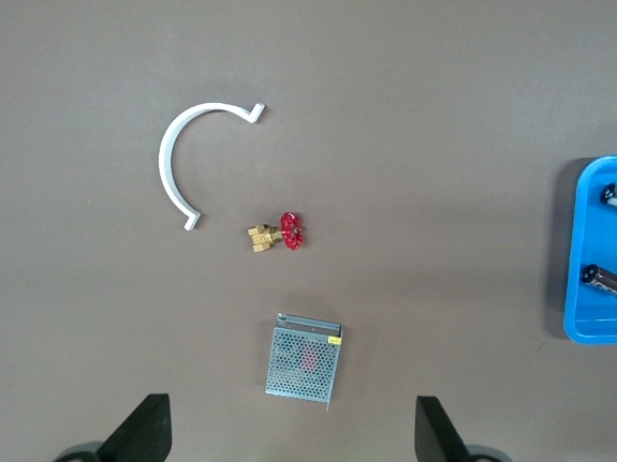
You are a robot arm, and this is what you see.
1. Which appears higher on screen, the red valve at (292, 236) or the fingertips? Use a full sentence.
The red valve at (292, 236) is higher in the image.
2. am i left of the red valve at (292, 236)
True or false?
False.
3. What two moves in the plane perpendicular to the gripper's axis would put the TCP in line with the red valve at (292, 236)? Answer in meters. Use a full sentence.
The sideways and vertical offset from the gripper's axis to the red valve at (292, 236) is 0.026 meters left and 0.062 meters up.
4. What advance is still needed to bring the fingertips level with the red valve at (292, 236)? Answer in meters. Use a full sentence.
Projected onto the approach axis, the distance from the fingertips to the red valve at (292, 236) comes to 0.401 meters.
